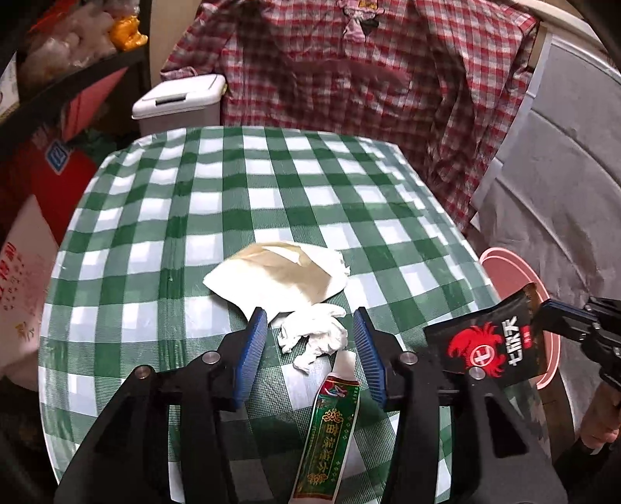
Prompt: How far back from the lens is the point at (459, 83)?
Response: Looks like 33.6 centimetres.

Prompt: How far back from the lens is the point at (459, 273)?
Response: Looks like 21.6 centimetres.

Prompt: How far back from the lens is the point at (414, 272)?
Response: Looks like 20.8 centimetres.

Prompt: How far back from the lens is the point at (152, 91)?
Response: Looks like 35.7 centimetres.

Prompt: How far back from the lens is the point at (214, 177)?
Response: Looks like 23.8 centimetres.

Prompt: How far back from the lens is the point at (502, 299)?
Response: Looks like 37.2 centimetres.

